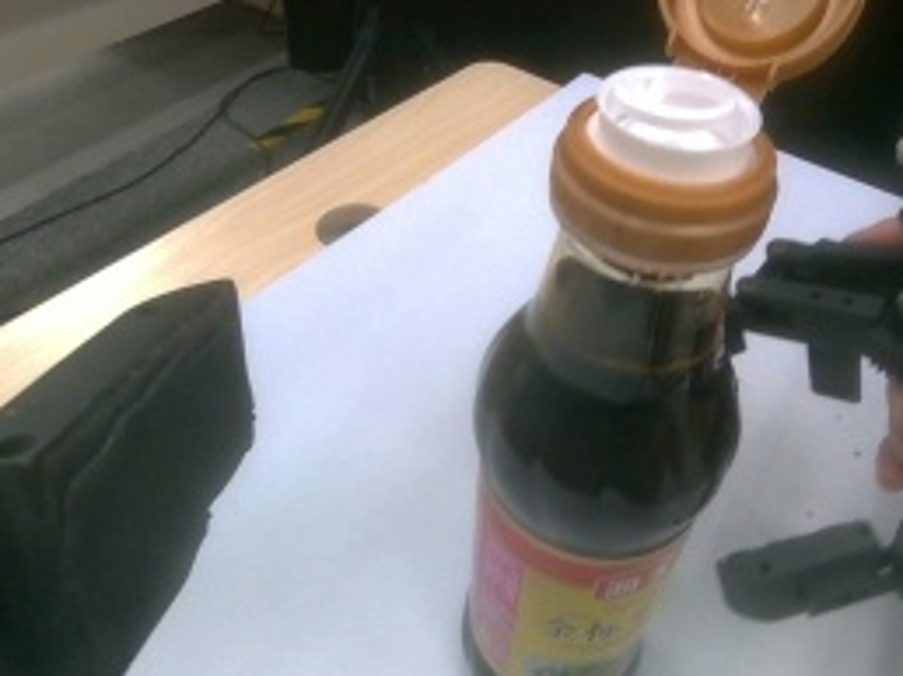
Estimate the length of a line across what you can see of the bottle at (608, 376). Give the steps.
True size ≈ 5.7 cm
Edge pixels: (486, 358), (732, 396)
Apparent size = √((732 − 486)² + (396 − 358)²) = 249 px
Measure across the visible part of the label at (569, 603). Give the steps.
True size ≈ 5.1 cm
Edge pixels: (472, 578), (645, 624)
Apparent size = √((645 − 472)² + (624 − 578)²) = 179 px
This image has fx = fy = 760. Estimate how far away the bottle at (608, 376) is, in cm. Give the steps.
Depth = focal length × true size ÷ apparent size = 760 × 5.7 ÷ 249 = 17.4 cm
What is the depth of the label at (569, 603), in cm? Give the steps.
Depth = focal length × true size ÷ apparent size = 760 × 5.1 ÷ 179 = 21.7 cm
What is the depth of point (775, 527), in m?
0.34
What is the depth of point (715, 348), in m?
0.16
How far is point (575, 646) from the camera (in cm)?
21.6
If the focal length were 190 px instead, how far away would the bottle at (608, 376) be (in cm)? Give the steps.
Depth = focal length × true size ÷ apparent size = 190 × 5.7 ÷ 249 = 4.3 cm
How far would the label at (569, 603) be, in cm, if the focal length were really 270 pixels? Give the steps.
Depth = focal length × true size ÷ apparent size = 270 × 5.1 ÷ 179 = 7.7 cm
